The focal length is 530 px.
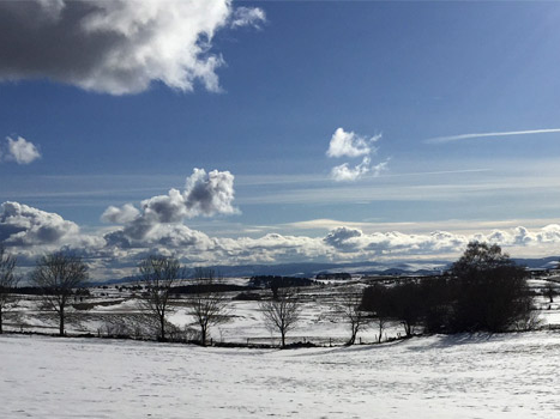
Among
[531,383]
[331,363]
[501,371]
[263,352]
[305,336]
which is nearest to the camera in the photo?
[531,383]

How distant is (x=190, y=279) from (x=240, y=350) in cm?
2518

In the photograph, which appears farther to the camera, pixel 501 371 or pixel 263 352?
pixel 263 352

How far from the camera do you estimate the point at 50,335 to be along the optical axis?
5163cm

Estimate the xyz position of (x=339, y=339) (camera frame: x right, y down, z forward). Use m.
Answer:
(7.84, 17.02, 68.70)

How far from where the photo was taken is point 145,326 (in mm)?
76546

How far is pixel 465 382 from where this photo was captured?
2624 cm

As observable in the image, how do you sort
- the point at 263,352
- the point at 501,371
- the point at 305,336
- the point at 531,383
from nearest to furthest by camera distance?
the point at 531,383
the point at 501,371
the point at 263,352
the point at 305,336

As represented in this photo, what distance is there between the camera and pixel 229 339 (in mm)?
71161

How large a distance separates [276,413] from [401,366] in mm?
19772

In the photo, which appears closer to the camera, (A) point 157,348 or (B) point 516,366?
(B) point 516,366

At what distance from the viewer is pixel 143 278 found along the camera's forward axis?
6672cm

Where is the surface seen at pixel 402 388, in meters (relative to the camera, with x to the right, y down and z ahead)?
(5.85, 8.58, 25.12)

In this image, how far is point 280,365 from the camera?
36.6 meters

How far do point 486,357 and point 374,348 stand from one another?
13.8 meters

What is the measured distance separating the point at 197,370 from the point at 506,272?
42875 mm

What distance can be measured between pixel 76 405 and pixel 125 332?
5728cm

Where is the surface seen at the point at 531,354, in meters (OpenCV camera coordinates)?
(17.19, 9.96, 35.81)

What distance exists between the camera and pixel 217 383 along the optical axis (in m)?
26.2

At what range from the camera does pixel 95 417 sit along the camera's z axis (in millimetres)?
16532

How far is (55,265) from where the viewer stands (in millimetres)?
59644

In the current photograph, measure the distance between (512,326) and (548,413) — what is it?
1856 inches
